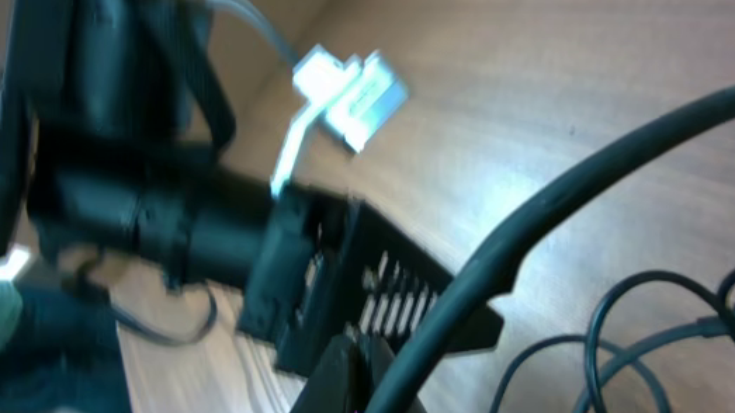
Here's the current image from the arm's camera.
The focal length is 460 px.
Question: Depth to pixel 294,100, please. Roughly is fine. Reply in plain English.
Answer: The z-distance from the camera to pixel 294,100 is 72 cm.

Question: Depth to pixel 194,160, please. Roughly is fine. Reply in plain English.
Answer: The z-distance from the camera to pixel 194,160 is 20 cm.

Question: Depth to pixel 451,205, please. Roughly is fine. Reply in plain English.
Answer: The z-distance from the camera to pixel 451,205 is 44 cm.

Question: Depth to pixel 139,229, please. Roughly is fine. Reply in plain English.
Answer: The z-distance from the camera to pixel 139,229 is 19 cm.

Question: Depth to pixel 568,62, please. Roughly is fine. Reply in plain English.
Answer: The z-distance from the camera to pixel 568,62 is 43 cm.

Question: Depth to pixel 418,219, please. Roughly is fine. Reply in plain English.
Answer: The z-distance from the camera to pixel 418,219 is 45 cm.

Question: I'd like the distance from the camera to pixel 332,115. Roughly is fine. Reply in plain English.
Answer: From where the picture was taken, pixel 332,115 is about 20 cm away.

